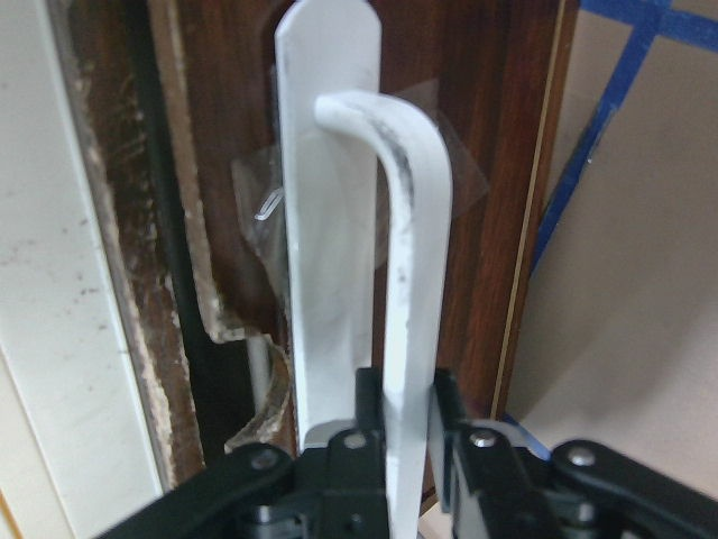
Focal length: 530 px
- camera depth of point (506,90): 21.2cm
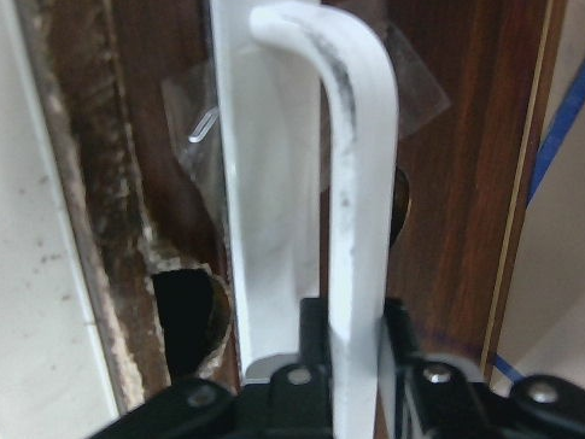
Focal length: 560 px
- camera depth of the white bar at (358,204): 11.7cm
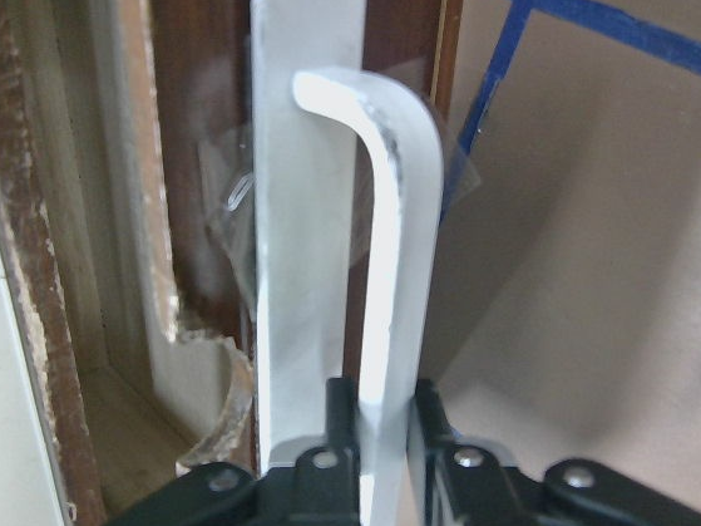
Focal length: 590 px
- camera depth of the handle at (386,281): 11.9cm
